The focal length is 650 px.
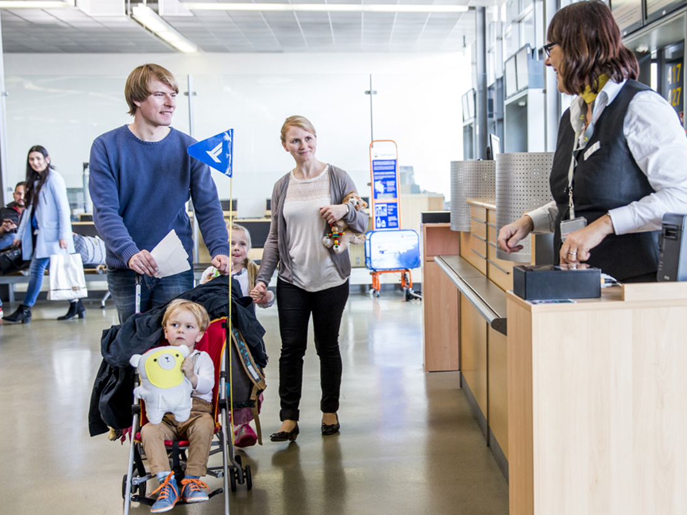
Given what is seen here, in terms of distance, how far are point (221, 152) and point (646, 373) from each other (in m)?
1.58

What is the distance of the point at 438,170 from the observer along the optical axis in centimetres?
954

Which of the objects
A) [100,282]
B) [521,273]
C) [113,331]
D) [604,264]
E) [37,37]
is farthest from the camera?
[37,37]

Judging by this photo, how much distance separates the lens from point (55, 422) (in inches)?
139

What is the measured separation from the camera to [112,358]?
2266 millimetres

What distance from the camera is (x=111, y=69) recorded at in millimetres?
12737

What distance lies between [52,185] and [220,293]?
14.1 feet

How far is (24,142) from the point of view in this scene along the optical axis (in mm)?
8734

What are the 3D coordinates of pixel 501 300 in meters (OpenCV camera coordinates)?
(0.60, 0.17, 2.51)

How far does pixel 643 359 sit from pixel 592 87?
2.33ft

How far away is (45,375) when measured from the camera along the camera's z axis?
4486mm

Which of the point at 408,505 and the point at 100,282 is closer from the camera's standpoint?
the point at 408,505

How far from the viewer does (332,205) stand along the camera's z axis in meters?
2.94

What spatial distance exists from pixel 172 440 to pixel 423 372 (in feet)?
7.81

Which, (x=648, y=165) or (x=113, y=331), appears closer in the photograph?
(x=648, y=165)

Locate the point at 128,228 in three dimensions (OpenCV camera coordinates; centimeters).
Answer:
(-80, -11, 241)

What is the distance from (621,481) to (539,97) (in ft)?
22.4

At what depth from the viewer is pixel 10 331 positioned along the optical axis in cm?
605

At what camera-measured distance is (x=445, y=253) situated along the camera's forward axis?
4.37 m

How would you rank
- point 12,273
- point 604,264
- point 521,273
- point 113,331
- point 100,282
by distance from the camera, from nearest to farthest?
point 521,273 < point 604,264 < point 113,331 < point 12,273 < point 100,282

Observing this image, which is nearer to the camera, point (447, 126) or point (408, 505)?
point (408, 505)

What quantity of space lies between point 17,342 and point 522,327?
206 inches

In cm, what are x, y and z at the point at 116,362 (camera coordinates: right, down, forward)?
(-79, 37, 227)
